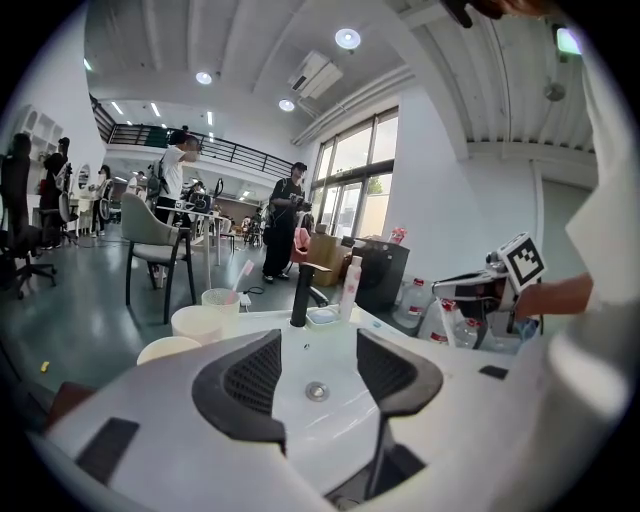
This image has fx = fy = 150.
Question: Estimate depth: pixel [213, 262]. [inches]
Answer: 88.2 in

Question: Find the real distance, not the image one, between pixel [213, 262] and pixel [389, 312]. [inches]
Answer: 111.5 in

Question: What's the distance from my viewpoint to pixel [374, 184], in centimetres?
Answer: 334.6 cm

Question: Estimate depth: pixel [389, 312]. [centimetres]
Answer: 189.6 cm

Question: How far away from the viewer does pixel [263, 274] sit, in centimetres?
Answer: 227.4 cm

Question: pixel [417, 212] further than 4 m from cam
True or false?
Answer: False

